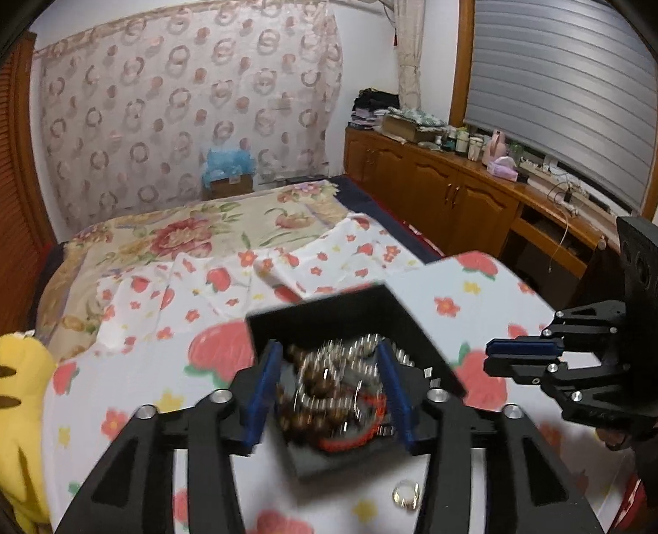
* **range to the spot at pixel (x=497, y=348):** 5.9 inches
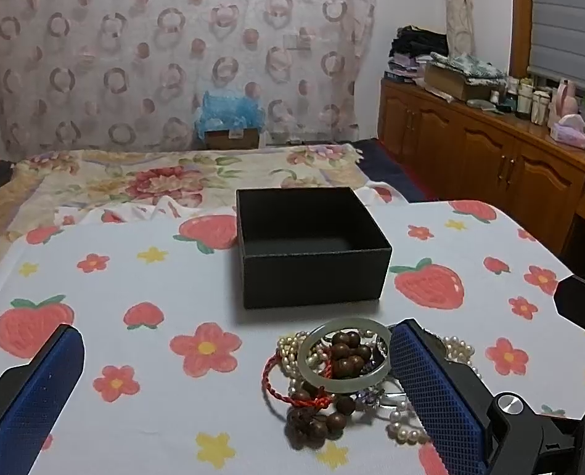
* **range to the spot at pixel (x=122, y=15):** 64.6 inches
